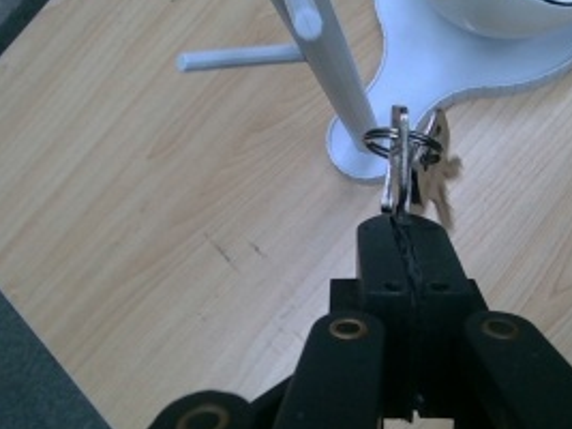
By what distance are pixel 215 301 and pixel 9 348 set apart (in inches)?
39.85

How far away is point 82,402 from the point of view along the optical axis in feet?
3.471

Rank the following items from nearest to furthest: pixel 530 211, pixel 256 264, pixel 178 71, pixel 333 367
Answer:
pixel 333 367 → pixel 530 211 → pixel 256 264 → pixel 178 71

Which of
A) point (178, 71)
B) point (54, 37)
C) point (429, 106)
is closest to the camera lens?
point (429, 106)

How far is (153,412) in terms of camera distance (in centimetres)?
34.3

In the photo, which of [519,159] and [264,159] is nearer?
[519,159]

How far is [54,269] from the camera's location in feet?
1.280

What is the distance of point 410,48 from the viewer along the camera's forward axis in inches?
12.54

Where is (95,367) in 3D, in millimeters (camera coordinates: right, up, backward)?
(-140, -114, -364)

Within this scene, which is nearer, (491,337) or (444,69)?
(491,337)

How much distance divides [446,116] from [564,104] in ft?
0.256

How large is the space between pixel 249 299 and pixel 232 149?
11.3 centimetres

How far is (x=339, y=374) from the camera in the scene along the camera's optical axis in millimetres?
62

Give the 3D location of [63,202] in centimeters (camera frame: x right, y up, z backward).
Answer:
(-17.6, 0.9, -39.9)

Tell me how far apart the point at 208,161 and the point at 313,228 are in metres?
0.098

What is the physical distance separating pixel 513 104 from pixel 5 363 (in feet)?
4.003

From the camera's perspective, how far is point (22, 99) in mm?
431

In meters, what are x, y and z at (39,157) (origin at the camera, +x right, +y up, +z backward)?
(-0.200, 0.046, -0.414)

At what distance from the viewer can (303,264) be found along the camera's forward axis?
0.327 metres

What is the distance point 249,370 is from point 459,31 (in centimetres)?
27.5

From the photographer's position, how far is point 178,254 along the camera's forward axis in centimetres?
35.8

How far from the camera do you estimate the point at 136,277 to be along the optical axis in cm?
36.6

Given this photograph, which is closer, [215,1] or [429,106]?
[429,106]
